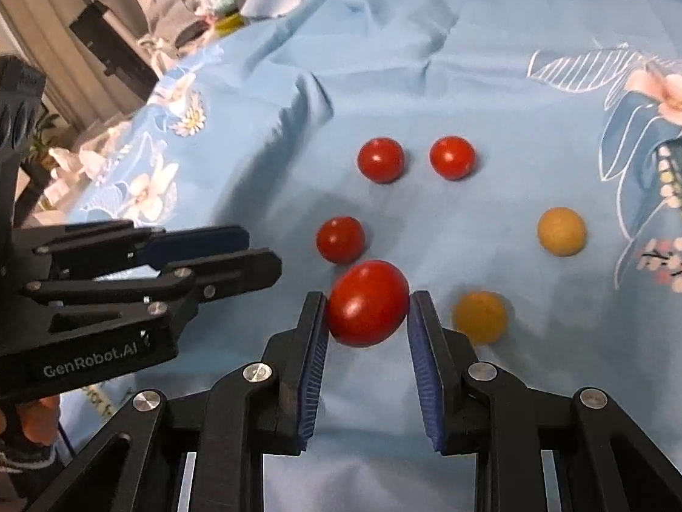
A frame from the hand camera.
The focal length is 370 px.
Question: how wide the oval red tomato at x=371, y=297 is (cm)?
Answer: 2.9 centimetres

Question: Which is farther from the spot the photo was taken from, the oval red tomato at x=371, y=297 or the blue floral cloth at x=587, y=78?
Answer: The blue floral cloth

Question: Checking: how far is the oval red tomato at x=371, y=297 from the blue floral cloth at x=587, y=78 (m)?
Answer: 0.243 metres

